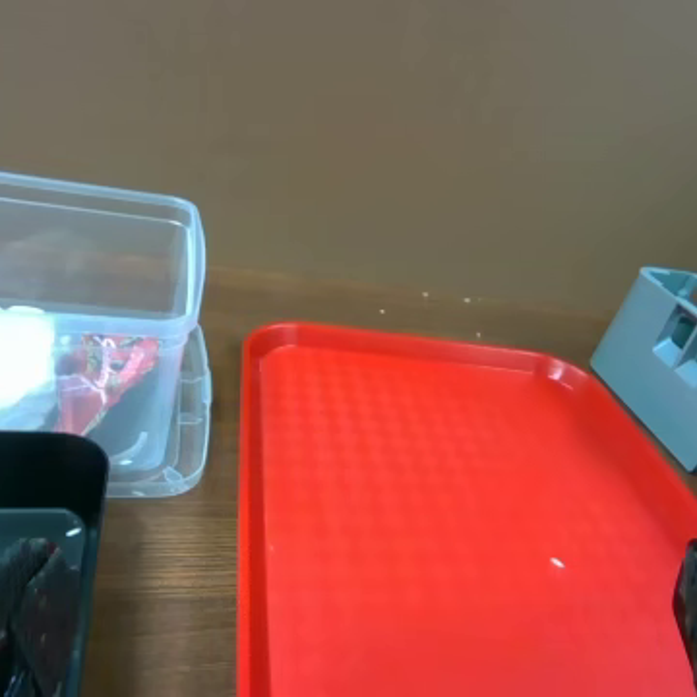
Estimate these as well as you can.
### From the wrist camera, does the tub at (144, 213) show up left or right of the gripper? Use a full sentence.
Horizontally, the tub at (144, 213) is offset from the gripper to the left.

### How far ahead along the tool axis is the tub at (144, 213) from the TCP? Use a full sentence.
The gripper's remaining advance to be level with the tub at (144, 213) is 13.5 inches.

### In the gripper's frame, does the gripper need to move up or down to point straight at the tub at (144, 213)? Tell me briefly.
Move down.

